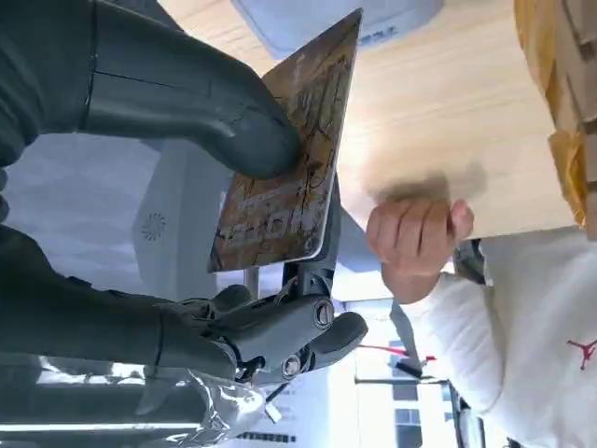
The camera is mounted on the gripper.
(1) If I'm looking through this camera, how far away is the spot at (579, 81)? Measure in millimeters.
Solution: About 118mm
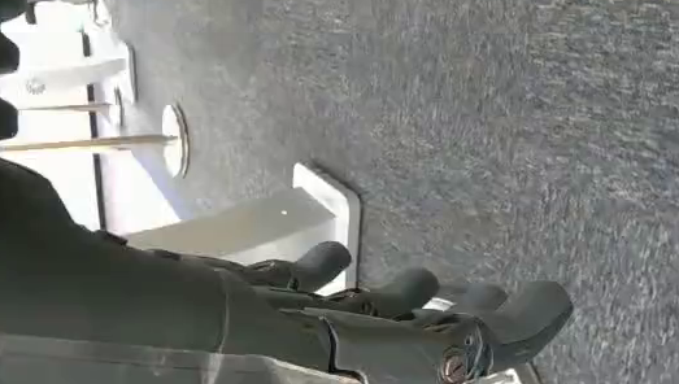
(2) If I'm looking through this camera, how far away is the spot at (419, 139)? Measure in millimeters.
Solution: About 969mm
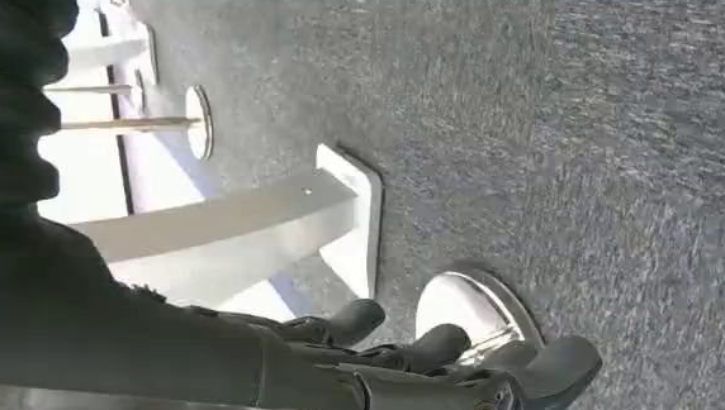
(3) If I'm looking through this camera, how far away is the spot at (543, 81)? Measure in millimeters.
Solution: About 753mm
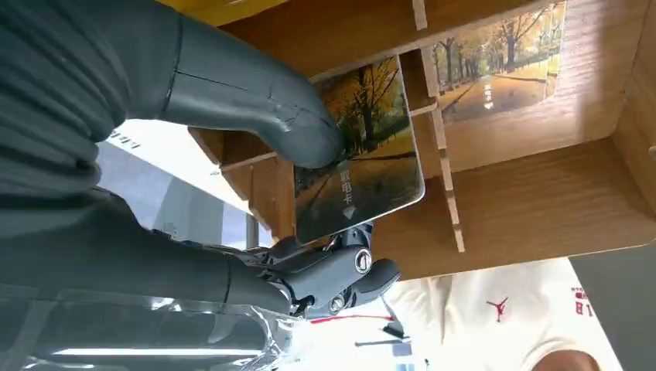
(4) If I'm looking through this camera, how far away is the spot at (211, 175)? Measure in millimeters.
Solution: About 293mm
